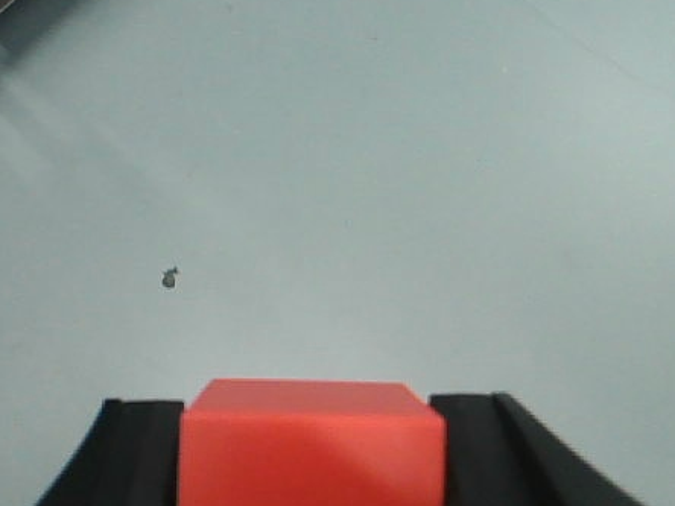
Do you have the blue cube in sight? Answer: No
